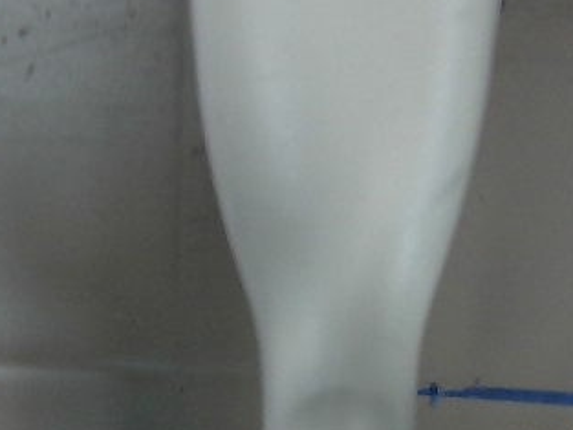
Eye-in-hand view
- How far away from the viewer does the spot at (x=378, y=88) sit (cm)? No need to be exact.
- 15cm.
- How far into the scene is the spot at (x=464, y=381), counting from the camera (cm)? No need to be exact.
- 50cm.
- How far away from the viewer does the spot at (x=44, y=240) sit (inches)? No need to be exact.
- 18in.
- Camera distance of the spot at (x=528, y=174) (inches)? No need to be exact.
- 18in.
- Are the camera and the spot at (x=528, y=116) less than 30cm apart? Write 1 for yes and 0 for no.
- 0
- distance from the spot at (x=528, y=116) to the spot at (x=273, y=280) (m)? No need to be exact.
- 0.32m.
